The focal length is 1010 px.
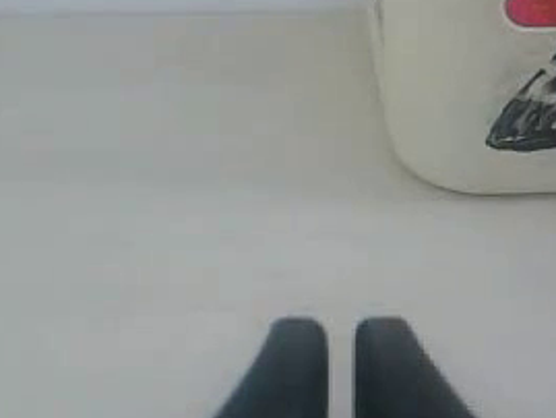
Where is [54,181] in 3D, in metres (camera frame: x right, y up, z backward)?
(-0.109, 0.014, -0.509)

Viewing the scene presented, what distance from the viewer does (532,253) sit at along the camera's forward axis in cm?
44.8

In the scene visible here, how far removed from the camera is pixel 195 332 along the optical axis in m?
0.41

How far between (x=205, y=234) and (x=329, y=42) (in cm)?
21.3

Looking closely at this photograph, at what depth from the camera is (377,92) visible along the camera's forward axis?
578 mm

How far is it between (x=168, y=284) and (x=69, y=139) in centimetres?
13.9

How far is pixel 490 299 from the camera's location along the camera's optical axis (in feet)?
1.39

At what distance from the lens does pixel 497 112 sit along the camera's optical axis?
45.0 centimetres

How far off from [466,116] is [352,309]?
104 millimetres

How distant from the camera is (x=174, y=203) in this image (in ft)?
1.61

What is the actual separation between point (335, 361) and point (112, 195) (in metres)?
0.41

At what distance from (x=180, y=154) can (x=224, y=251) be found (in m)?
0.09

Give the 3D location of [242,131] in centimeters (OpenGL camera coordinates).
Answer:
(-1.9, 4.2, -54.5)

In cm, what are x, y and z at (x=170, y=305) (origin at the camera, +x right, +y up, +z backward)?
(-4.4, -4.0, -42.8)

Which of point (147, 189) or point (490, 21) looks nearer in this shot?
point (490, 21)

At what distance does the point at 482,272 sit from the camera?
1.438 feet

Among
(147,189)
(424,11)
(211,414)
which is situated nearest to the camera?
(211,414)

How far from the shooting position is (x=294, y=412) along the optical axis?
0.296 feet

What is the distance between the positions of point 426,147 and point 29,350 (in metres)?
0.20

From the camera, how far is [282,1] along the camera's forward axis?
0.68 m

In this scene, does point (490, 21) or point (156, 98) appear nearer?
point (490, 21)

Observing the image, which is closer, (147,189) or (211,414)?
(211,414)

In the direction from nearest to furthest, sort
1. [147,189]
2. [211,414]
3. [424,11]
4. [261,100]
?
1. [211,414]
2. [424,11]
3. [147,189]
4. [261,100]
